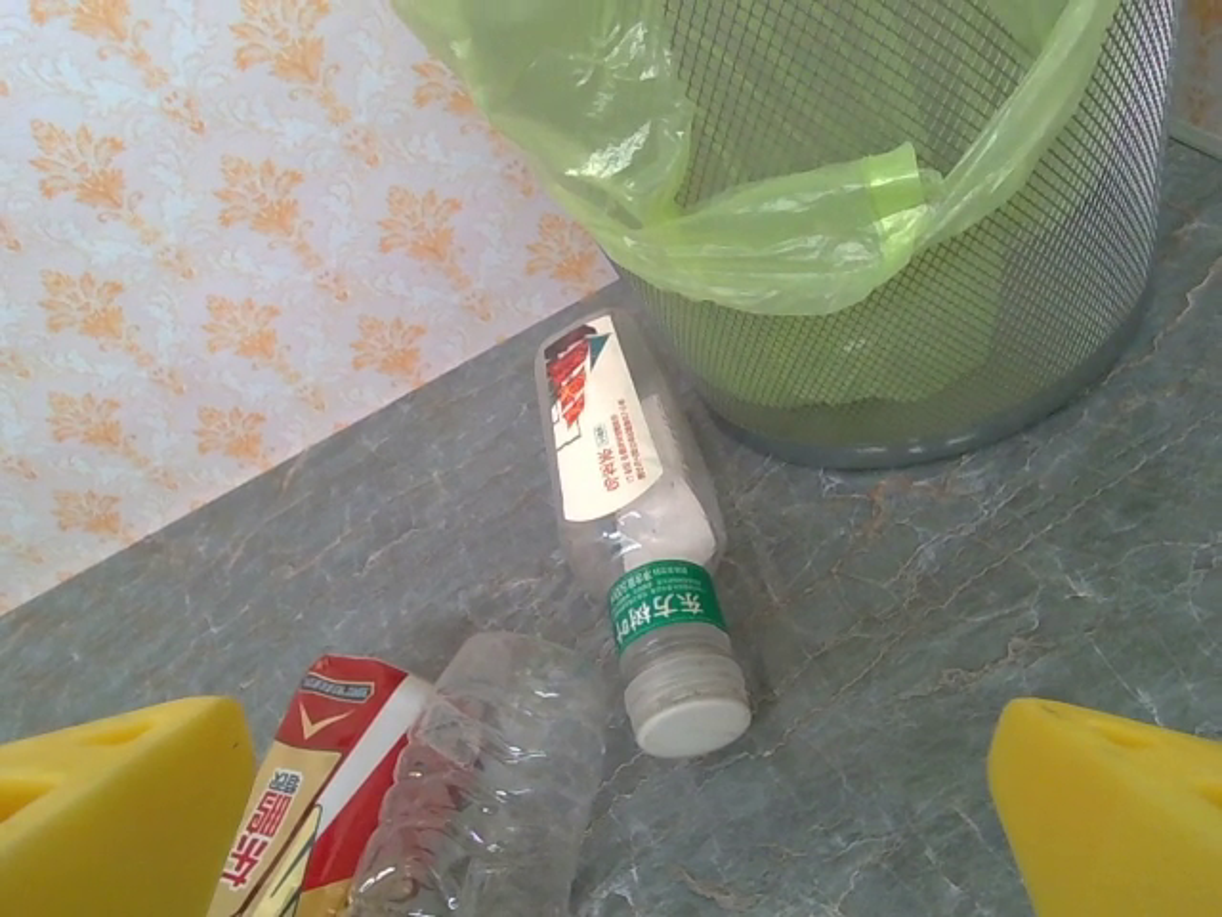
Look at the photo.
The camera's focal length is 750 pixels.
**The plastic bottle at (642, 533): how wide? Answer in m. Answer in JSON.**
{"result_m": 0.063}

**In this picture, how far from the camera is the red-and-white label at (608, 463)? Answer in m. Answer in JSON.**
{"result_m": 0.295}

**Give me the depth of the plastic bottle at (642, 533). Answer in m. Answer in JSON.**
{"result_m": 0.278}

